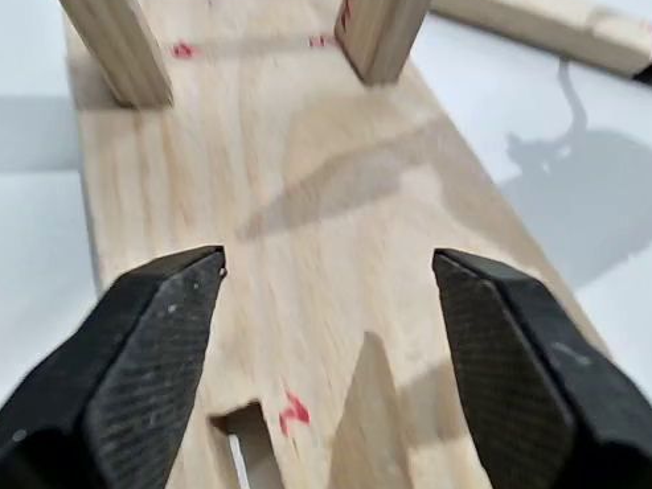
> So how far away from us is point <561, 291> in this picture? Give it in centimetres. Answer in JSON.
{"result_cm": 15}
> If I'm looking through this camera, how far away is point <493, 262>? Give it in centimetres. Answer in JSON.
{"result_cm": 8}
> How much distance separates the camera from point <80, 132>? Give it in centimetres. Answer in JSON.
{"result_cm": 14}
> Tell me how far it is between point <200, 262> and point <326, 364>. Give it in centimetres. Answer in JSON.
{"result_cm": 5}
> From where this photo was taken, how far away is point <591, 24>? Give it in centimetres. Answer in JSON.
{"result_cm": 24}
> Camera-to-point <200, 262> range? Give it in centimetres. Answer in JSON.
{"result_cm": 9}
